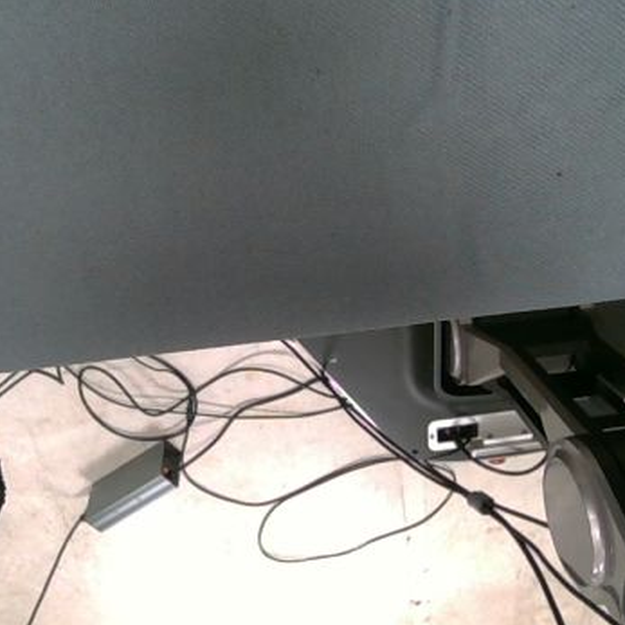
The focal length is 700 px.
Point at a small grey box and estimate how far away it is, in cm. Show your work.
Pixel: (152, 472)
Endpoints: (85, 516), (181, 455)
Size in the image = √((181 - 85)² + (516 - 455)²) = 114 px
Physical size ≈ 22.5 cm
Depth = focal length × physical size / size in the image = 700 × 22.5 / 114 = 138.2 cm
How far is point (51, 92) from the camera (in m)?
0.17
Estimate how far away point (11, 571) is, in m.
1.59
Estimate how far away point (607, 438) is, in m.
0.52
